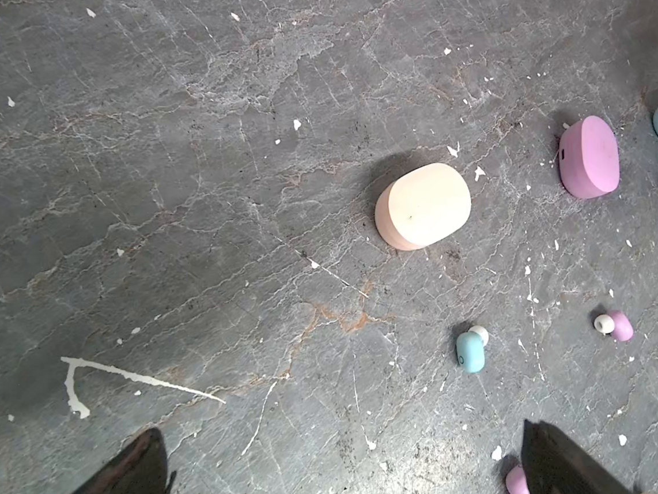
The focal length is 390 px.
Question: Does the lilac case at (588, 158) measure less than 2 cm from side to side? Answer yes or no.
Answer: no

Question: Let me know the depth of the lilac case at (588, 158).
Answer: approximately 28.8 cm

